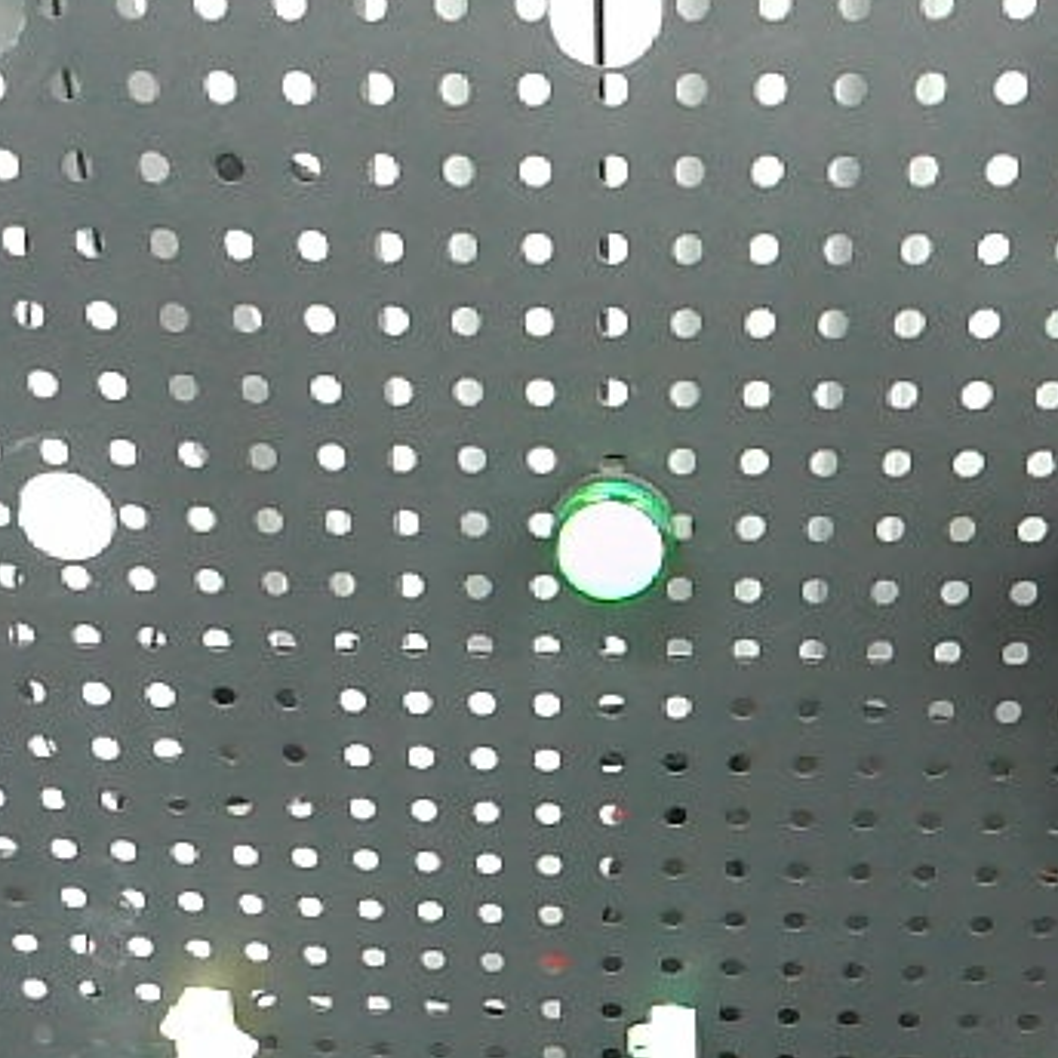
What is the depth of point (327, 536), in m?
0.350
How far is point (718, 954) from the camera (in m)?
0.396
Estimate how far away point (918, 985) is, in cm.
40.0
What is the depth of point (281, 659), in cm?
36.4
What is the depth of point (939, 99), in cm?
30.3
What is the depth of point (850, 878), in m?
0.384
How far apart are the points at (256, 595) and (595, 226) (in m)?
0.117
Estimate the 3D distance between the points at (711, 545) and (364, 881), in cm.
13.0
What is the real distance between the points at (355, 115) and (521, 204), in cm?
3.8
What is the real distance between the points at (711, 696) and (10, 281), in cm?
18.3
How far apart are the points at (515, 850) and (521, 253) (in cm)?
15.1
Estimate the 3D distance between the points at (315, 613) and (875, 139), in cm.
16.4
